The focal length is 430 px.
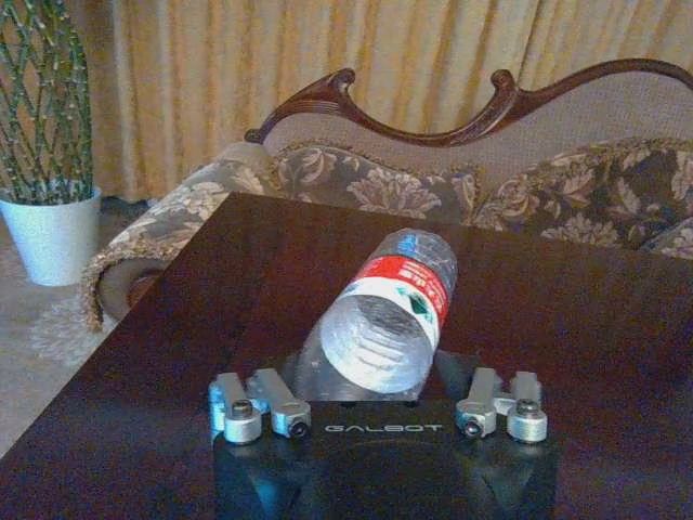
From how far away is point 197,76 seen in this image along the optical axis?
2020mm

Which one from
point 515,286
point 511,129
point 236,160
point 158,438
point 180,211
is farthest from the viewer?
point 511,129

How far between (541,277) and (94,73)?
7.482 ft

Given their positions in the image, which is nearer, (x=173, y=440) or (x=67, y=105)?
(x=173, y=440)

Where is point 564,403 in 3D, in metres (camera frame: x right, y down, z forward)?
(0.133, 0.085, 0.261)

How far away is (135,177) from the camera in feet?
7.246

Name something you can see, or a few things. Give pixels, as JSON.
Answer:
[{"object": "bottle", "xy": [381, 326]}]

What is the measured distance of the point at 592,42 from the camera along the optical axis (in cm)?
193.5

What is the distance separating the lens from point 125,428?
8.31 inches

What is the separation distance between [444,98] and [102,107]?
1.657 m

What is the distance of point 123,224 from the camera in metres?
2.111

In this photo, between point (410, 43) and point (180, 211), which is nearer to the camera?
point (180, 211)

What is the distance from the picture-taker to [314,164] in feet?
4.442

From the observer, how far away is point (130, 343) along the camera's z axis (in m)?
0.263

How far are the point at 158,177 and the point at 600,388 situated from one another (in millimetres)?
2342

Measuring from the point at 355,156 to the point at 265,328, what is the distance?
1190mm

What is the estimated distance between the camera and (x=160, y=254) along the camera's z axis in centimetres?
80.9

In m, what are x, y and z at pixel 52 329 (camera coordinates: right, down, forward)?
(-0.998, 0.218, 1.426)
